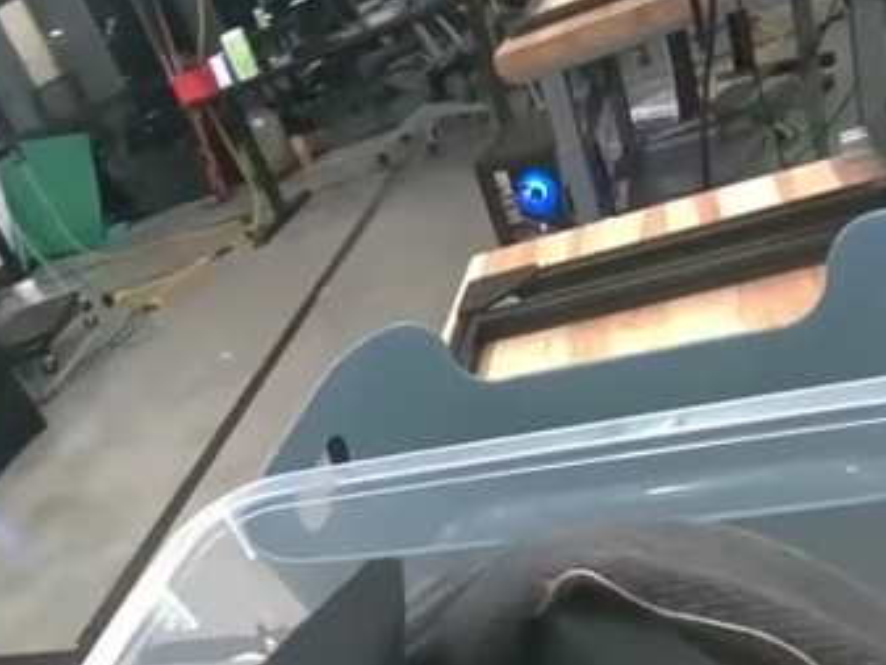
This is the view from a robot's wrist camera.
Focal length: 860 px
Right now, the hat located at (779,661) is 1.5 inches from the gripper tips.
